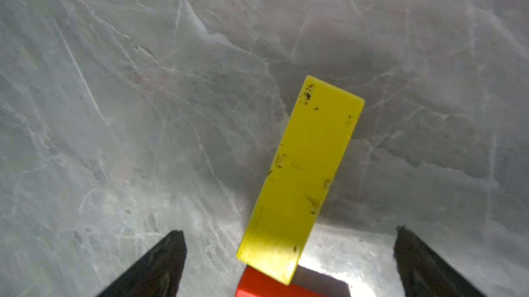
What's the distance from my viewpoint to the yellow plank at column 303, row 173?
The camera is 10.4 cm from the yellow plank at column 303, row 173.
distance left right from fingers to the yellow plank at column 303, row 173?
1.0 cm to the right, more or less.
